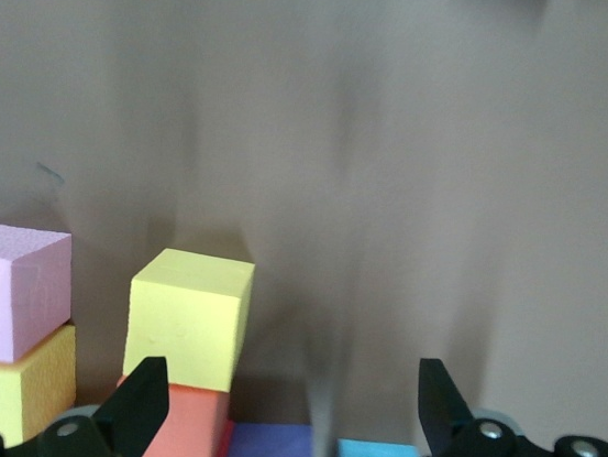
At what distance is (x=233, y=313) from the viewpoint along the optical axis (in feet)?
0.757

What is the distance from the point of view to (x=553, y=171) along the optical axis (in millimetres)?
277

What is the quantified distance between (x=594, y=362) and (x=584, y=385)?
0.020m

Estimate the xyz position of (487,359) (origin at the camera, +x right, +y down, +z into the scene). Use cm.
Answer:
(13.6, 9.7, 31.1)

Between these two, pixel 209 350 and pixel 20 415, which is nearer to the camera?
pixel 209 350

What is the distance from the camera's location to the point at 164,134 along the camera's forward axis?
0.907 ft

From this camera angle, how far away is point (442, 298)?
0.300 m

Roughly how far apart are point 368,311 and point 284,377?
0.265 feet

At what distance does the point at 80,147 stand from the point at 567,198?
1.069ft

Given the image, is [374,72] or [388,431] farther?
[388,431]

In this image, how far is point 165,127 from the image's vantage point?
0.904 ft

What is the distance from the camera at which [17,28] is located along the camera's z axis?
263 millimetres

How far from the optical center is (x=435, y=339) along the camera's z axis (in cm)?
30.7

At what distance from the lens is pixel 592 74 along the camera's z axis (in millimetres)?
262

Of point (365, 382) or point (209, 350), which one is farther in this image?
point (365, 382)

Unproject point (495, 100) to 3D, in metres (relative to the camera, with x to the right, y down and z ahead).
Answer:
(0.123, -0.082, 0.267)

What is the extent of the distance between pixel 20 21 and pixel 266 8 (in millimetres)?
150

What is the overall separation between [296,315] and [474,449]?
0.699 feet

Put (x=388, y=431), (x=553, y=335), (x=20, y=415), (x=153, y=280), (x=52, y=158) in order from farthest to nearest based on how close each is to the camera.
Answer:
(x=388, y=431)
(x=553, y=335)
(x=52, y=158)
(x=20, y=415)
(x=153, y=280)

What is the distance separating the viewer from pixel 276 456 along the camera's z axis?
0.996 ft

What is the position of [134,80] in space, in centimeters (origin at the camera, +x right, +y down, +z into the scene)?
(-10.6, -9.3, 26.9)

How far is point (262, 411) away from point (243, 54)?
9.98 inches

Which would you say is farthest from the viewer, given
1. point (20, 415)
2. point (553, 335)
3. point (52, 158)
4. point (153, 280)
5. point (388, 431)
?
point (388, 431)
